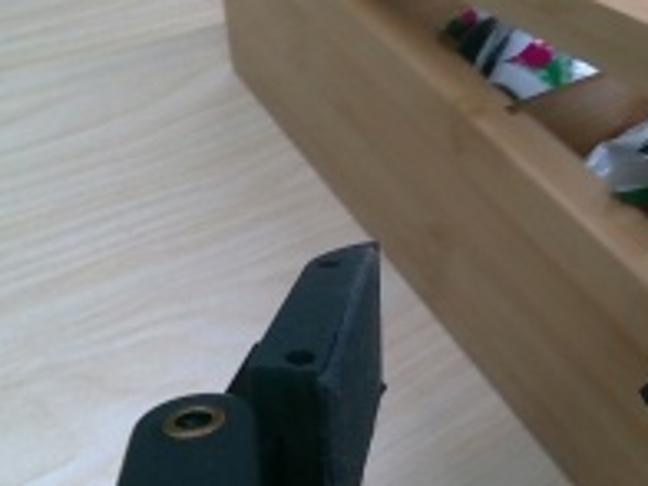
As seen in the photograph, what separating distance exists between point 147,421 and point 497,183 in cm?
10.1

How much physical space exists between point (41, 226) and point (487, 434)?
151mm

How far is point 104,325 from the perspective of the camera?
0.213 metres

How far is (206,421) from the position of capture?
7.4cm

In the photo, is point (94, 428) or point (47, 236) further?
point (47, 236)

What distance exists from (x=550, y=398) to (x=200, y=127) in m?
0.166

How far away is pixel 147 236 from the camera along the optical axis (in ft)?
0.777

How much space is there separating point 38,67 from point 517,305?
0.221 m

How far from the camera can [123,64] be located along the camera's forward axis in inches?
11.93

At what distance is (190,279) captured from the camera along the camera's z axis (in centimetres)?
22.4

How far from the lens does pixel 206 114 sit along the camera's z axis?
0.917 feet

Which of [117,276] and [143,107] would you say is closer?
[117,276]

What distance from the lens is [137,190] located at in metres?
0.251

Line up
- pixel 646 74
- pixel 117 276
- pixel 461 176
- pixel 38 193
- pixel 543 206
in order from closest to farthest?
pixel 646 74, pixel 543 206, pixel 461 176, pixel 117 276, pixel 38 193

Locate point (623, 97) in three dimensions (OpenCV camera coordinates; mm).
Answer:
(74, -37, 169)

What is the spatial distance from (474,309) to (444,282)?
0.014 metres

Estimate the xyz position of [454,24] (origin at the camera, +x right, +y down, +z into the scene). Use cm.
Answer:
(3.3, -5.5, 18.1)

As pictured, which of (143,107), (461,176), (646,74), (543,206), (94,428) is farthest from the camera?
(143,107)

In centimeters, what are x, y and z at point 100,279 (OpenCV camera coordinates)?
(-6.3, 1.1, 22.5)

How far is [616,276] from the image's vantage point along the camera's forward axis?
0.126 m

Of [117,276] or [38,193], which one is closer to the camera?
[117,276]

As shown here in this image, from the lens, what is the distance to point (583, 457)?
0.160 meters

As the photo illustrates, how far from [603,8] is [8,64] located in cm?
25.9
